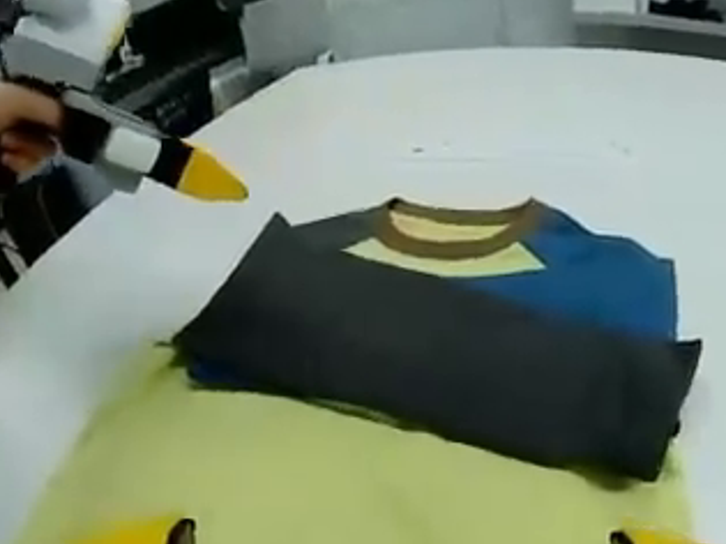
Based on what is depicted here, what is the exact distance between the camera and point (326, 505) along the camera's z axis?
21.2 cm

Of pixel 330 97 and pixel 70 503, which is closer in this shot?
pixel 70 503

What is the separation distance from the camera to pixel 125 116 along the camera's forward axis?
263 millimetres

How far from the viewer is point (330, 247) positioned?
394 millimetres

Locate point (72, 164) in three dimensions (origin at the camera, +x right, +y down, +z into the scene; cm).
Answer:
(-147.0, -56.5, 211.0)

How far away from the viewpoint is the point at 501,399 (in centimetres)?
23.6

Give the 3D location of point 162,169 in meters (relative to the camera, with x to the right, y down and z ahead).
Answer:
(-0.122, -0.064, 0.275)

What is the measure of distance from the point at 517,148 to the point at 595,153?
0.085 metres

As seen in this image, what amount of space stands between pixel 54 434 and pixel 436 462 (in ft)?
0.900

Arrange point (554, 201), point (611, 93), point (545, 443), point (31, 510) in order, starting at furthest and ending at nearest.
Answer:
1. point (611, 93)
2. point (554, 201)
3. point (31, 510)
4. point (545, 443)

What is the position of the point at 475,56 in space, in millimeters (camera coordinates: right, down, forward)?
(224, -446, 911)

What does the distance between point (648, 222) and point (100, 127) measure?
0.396 metres

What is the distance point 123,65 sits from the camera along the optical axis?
9.767ft

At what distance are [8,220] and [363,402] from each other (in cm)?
258.8

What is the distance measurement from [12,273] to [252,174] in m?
0.552

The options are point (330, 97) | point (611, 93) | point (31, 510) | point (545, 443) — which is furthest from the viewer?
point (330, 97)

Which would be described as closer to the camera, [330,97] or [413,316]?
[413,316]

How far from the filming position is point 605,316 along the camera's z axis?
26.3 centimetres

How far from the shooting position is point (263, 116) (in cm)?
82.2

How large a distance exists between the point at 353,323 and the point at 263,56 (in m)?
2.325

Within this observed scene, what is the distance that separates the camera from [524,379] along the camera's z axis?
24.3 centimetres

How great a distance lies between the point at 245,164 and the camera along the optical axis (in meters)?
0.626

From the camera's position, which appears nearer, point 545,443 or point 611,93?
point 545,443
